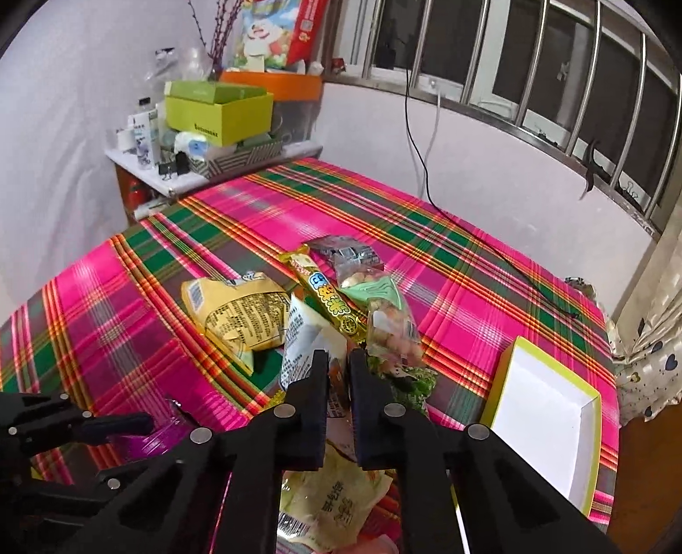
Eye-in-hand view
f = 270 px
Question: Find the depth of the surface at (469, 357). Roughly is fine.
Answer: About 10 in.

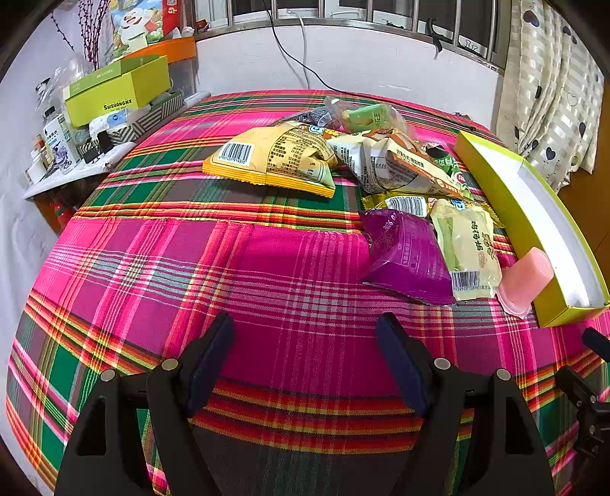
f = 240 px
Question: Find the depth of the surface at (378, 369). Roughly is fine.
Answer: About 4 in.

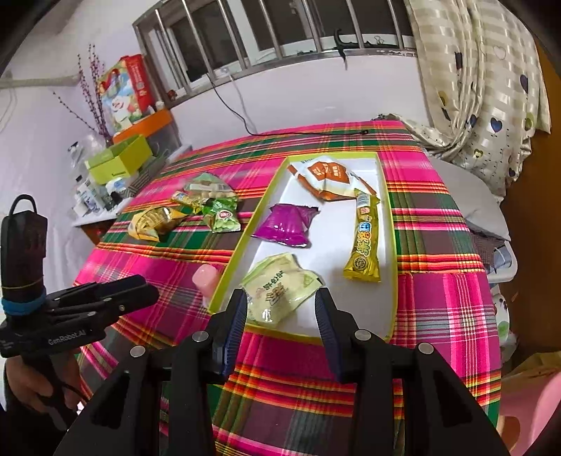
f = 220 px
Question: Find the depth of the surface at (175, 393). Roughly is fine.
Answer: About 2 in.

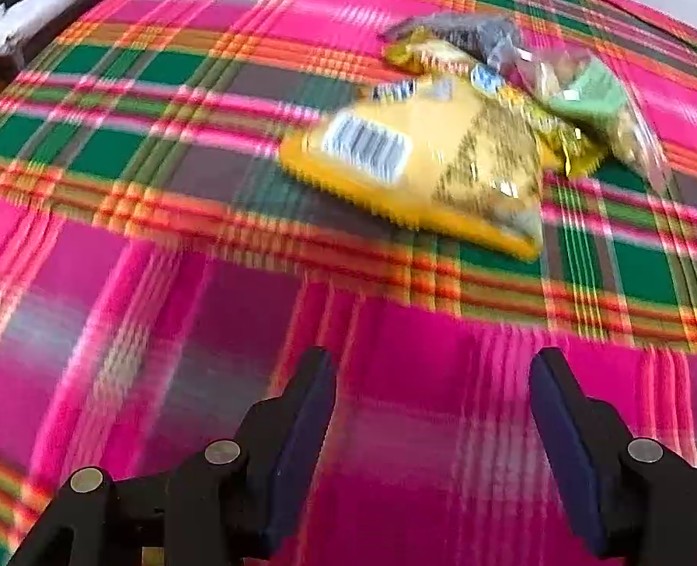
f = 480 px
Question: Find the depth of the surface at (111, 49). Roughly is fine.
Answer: About 10 in.

